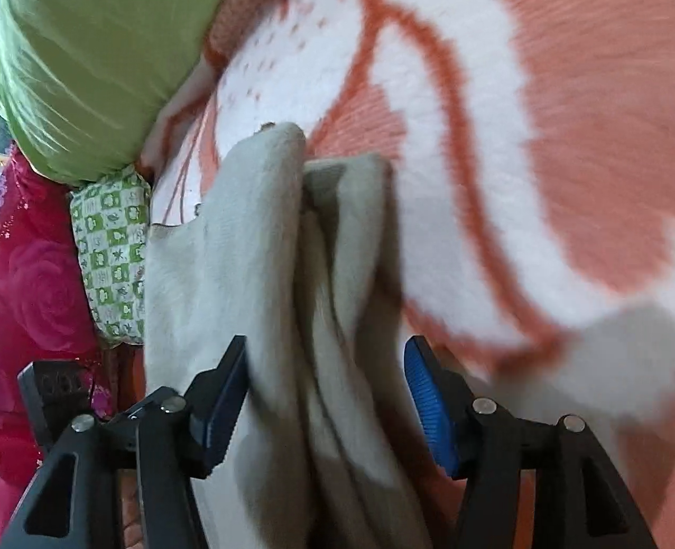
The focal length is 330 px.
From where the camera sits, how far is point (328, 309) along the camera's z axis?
12.6 centimetres

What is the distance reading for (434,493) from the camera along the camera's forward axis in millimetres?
116

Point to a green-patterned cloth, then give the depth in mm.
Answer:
(114, 249), 501 mm

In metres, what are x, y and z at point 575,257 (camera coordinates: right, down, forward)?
(0.079, -0.005, 0.088)

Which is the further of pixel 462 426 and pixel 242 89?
pixel 242 89

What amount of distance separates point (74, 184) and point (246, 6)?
0.550 meters

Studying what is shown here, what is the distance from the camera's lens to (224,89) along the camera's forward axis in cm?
25.7

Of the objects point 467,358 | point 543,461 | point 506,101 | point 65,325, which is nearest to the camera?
point 543,461

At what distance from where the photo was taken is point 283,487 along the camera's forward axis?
10.7cm

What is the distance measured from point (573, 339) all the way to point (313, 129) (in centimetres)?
15.8

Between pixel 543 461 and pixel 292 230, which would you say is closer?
pixel 543 461

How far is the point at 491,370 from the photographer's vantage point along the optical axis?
0.113 m

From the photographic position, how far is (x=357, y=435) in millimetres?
115

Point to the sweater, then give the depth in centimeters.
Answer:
(278,254), 12.0 centimeters

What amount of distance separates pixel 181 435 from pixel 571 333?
0.122 metres

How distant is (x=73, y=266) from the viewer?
48.8cm

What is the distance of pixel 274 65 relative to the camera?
0.189 metres

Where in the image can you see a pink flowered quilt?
(25, 291)

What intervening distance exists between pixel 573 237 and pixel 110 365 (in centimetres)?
77.2

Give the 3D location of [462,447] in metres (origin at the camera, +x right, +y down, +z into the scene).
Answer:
(0.032, 0.044, 0.071)
